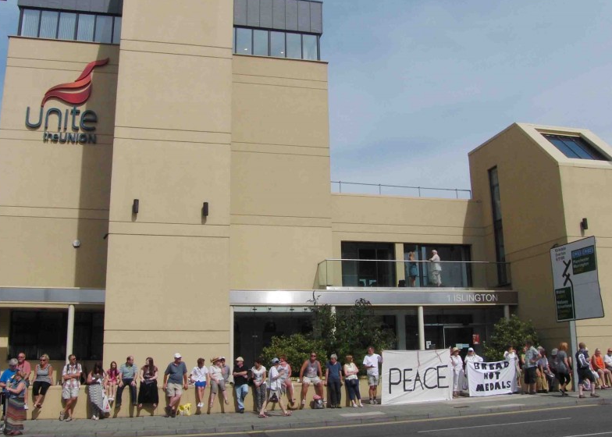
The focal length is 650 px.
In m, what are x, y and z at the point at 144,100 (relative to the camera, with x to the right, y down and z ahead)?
(-5.59, -4.08, 22.35)

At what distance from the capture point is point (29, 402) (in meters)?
17.2

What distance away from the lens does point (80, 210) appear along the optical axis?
2441 cm

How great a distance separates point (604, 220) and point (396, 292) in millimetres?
8250

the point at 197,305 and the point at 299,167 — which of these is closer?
the point at 197,305

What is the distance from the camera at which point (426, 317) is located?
26.9m

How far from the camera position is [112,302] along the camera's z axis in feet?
67.0

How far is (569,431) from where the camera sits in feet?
39.7

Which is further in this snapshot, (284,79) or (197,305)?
(284,79)

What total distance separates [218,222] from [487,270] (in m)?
12.1

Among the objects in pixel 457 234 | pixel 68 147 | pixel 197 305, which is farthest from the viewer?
pixel 457 234

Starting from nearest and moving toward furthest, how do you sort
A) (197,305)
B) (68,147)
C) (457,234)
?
(197,305) → (68,147) → (457,234)

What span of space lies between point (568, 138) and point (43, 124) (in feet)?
70.7

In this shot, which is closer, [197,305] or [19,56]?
[197,305]

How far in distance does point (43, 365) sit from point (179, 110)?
966cm

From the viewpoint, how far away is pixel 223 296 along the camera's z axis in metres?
21.2

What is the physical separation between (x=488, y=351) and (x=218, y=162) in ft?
39.5

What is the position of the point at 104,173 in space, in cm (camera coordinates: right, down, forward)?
(-770, -172, 2484)

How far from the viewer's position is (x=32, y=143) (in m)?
24.4

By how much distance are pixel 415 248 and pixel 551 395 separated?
10.4 meters

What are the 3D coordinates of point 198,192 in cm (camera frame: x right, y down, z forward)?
(-363, -89, 2200)

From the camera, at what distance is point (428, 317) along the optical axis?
26915mm

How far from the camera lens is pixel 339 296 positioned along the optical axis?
24181mm
